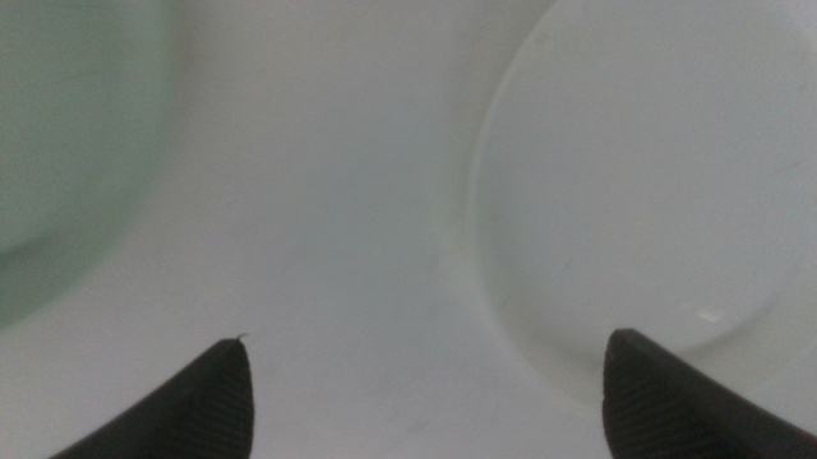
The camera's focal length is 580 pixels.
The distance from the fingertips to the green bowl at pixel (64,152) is 0.129 meters.
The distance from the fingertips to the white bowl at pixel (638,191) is 0.138 meters.
